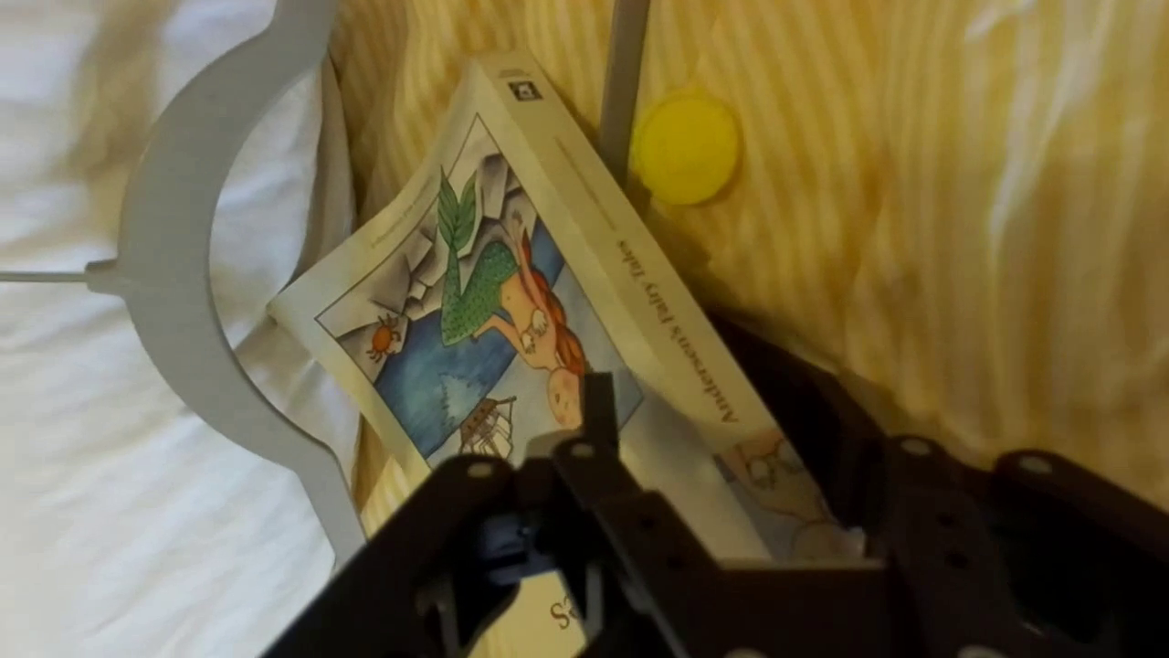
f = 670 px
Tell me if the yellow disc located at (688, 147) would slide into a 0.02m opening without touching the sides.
no
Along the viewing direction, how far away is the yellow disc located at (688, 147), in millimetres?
approx. 191mm
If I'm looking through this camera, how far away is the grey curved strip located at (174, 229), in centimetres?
approx. 17.2cm
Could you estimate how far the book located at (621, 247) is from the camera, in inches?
approx. 6.8in
